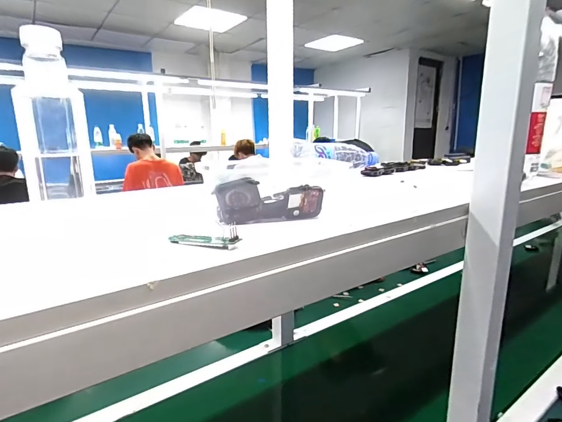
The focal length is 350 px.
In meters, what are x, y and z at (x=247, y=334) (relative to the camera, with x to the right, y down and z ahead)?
(-0.089, 0.323, 0.904)

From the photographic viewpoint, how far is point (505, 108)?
38.9cm

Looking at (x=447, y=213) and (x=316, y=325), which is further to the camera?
(x=316, y=325)

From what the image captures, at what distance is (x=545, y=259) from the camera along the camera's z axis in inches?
86.59

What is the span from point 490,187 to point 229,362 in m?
0.674

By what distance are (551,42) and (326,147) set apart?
1.382ft

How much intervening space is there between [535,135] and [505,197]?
1.052 feet

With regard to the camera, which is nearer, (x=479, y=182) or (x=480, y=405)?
(x=479, y=182)

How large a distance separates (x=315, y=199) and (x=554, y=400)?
0.692m

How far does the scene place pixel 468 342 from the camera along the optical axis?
46.5 cm

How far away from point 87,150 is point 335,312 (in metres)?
0.825

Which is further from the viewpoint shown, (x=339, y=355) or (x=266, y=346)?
(x=339, y=355)

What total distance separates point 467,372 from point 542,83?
0.509 meters

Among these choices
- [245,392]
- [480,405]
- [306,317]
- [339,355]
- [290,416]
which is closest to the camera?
[480,405]

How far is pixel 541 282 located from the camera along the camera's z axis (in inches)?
88.80

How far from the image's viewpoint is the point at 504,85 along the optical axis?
1.268 feet

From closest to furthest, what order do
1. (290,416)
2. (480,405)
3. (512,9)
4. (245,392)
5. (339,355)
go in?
(512,9) → (480,405) → (245,392) → (290,416) → (339,355)

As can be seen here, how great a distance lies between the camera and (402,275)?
1.319 m

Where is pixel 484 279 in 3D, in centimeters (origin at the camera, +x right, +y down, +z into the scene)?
(25.0, 8.4, 43.5)

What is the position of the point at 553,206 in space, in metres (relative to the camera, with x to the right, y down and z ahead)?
(0.598, -0.010, 0.783)

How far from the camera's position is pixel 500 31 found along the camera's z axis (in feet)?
1.263

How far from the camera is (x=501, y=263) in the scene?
0.430m

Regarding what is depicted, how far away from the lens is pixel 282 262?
0.282 m
